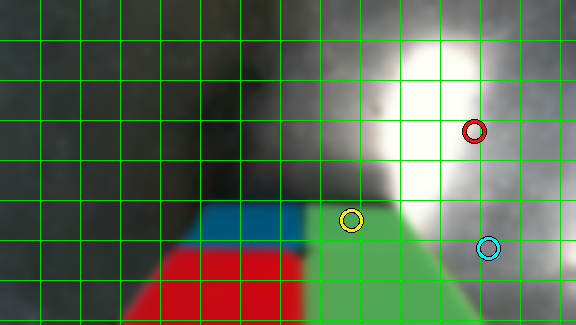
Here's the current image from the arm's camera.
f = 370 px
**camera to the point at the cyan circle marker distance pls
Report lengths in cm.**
9.8 cm.

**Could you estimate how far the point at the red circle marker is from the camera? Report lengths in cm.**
9.1 cm.

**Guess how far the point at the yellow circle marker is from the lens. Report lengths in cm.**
8.5 cm.

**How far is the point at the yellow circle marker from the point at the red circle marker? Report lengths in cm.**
3.9 cm.

